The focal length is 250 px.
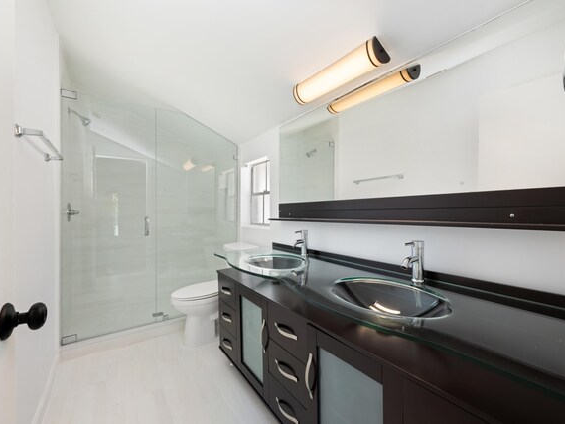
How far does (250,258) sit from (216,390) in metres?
0.91

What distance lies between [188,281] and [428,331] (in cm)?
261

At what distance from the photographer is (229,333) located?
1.87 m

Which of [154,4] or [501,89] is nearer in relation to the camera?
[501,89]

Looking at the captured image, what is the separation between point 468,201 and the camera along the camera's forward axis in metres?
1.06

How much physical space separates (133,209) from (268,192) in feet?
4.50

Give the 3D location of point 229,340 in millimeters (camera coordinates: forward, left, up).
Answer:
(1877, 389, -954)

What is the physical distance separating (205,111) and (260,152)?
68cm

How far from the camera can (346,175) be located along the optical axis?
1.65m

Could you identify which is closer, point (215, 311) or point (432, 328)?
point (432, 328)

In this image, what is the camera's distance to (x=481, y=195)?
103 cm

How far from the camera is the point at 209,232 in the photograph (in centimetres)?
297

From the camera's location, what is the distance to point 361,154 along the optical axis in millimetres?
1559

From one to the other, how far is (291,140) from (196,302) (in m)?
1.61

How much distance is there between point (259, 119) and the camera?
229 centimetres

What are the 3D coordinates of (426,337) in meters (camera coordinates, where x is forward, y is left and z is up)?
(0.71, -0.42, -0.36)

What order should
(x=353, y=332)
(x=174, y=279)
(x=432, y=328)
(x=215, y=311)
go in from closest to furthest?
1. (x=432, y=328)
2. (x=353, y=332)
3. (x=215, y=311)
4. (x=174, y=279)

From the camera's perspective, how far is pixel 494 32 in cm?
100

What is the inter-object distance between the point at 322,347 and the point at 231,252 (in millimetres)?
1331

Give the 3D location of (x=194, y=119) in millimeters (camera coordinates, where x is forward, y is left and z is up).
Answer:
(2813, 978, 1025)

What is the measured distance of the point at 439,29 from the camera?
1.11 m

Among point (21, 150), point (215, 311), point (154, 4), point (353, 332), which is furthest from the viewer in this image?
point (215, 311)
